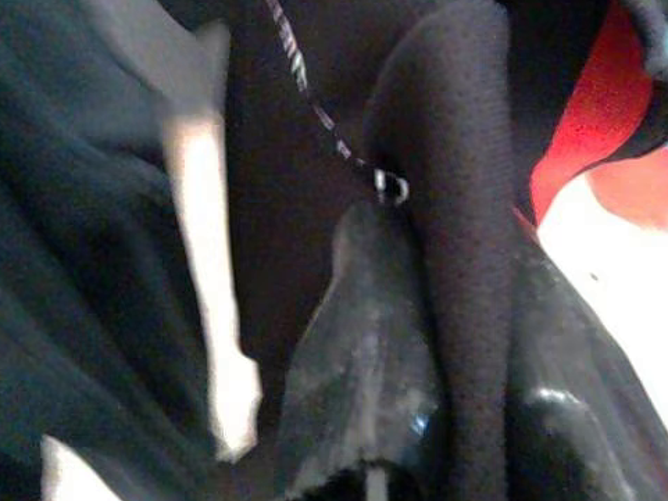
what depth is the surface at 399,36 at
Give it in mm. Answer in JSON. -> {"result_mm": 71}
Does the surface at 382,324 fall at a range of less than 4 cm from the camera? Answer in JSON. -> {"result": false}
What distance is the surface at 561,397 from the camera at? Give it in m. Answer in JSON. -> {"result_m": 0.052}
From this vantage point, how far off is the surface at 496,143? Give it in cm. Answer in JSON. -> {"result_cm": 6.1}
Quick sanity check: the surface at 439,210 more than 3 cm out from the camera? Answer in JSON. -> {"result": true}
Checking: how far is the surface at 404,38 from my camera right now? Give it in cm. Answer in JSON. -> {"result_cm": 6.8}
